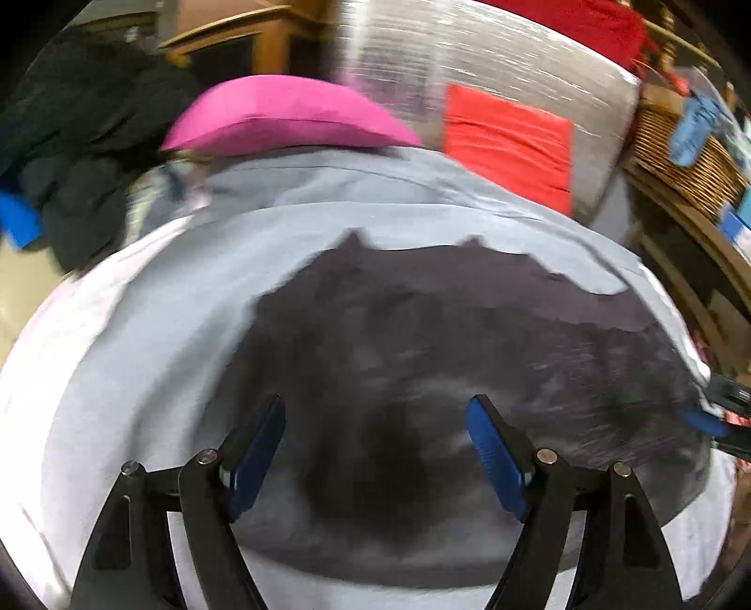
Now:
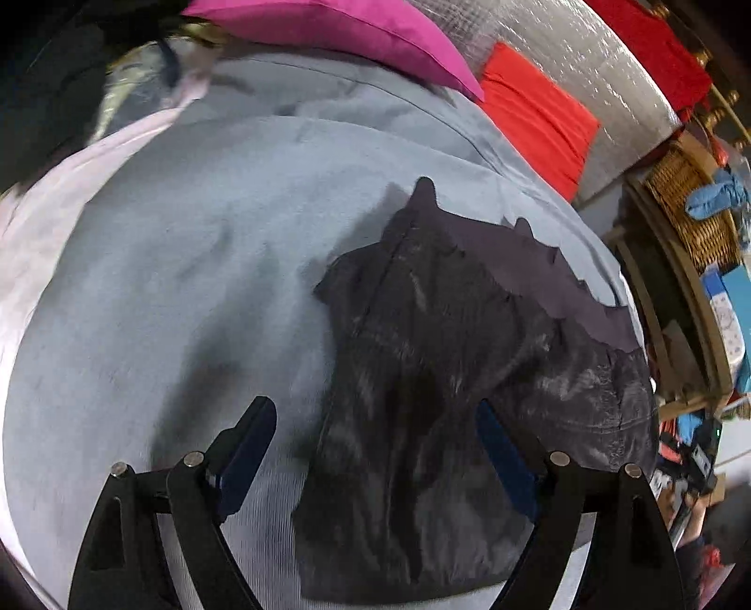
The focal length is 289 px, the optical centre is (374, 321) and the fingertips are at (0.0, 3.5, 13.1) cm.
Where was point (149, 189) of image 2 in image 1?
[170, 275]
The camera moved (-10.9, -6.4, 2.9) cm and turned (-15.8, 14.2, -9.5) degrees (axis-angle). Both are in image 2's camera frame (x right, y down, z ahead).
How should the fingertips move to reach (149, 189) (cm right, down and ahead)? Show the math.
Same point in image 1: (170, 275)
Lens distortion: too large to triangulate
Estimated depth ≈ 14.6 cm
Right of the camera ≈ -16.5 cm
Down from the camera ≈ -9.7 cm
From the fingertips = (right, down, depth) − fingertips = (-16.5, -9.7, 14.6) − (0.0, 3.5, 13.1) = (-16.5, -13.2, 1.5) cm
Between the fingers? no
